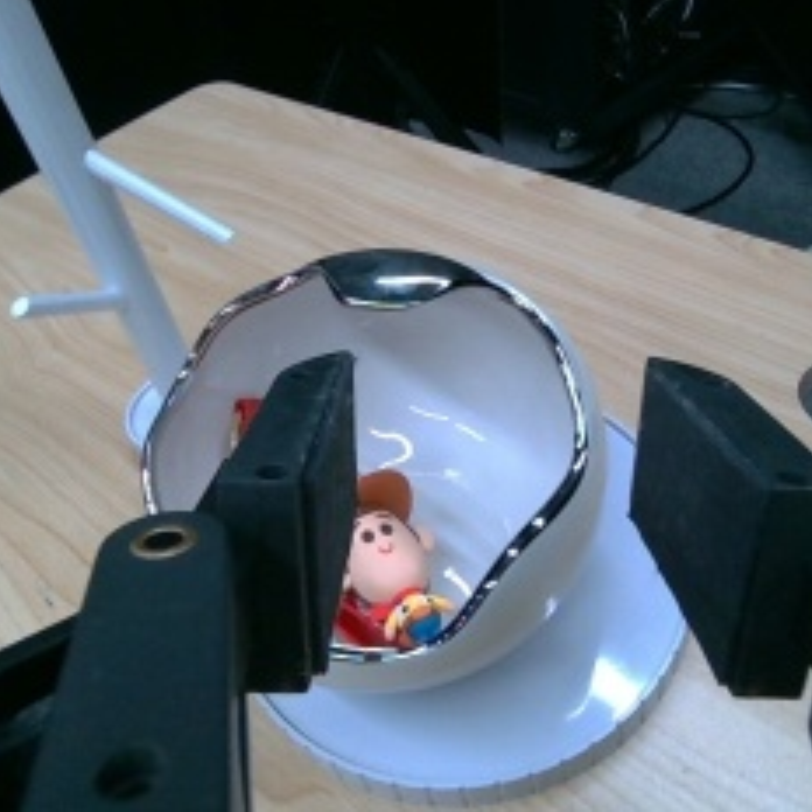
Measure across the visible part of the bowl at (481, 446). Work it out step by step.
Actual span ≈ 13.4 cm
Opposite edges: (237, 299), (548, 617)
Span in pixels = √((548 − 237)² + (617 − 299)²) = 445 px
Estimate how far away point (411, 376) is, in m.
0.275
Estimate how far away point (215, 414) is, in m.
0.255
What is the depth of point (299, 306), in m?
0.249
